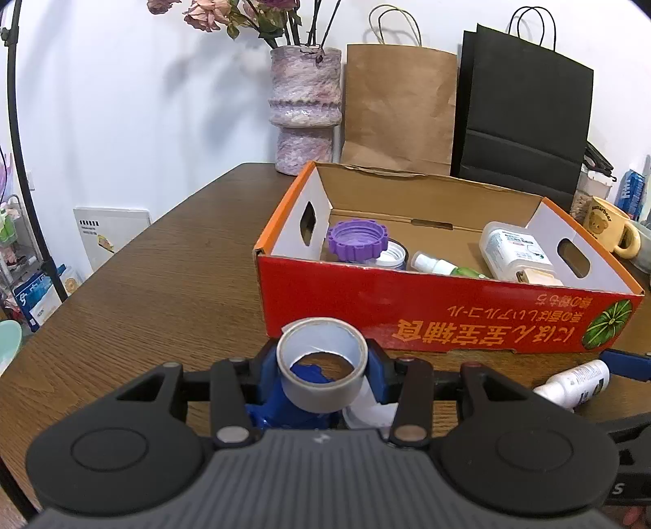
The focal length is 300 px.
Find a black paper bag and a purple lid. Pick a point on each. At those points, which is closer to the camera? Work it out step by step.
Black paper bag: at (523, 98), depth ≈ 38.0 cm
Purple lid: at (356, 241), depth ≈ 26.6 cm
Comparison: 26.6 < 38.0
Answer: purple lid
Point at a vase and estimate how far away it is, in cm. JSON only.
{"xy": [306, 74], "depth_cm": 43.0}
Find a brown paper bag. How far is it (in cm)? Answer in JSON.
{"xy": [401, 90], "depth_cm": 47.1}
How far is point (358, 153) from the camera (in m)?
0.552
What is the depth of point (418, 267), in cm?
27.7
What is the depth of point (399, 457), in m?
0.051
